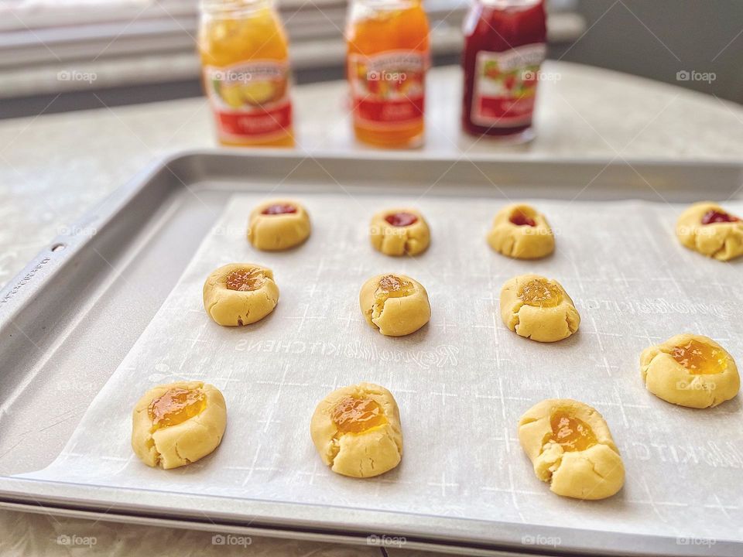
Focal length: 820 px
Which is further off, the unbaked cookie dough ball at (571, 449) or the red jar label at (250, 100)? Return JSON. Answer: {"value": "red jar label"}
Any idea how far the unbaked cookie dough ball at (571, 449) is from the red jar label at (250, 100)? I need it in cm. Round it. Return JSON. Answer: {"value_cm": 30}
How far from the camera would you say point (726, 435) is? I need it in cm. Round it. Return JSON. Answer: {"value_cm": 37}
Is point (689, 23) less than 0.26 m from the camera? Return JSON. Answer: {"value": false}
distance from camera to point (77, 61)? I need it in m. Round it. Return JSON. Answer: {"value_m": 0.69}
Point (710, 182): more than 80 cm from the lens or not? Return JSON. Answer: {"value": false}
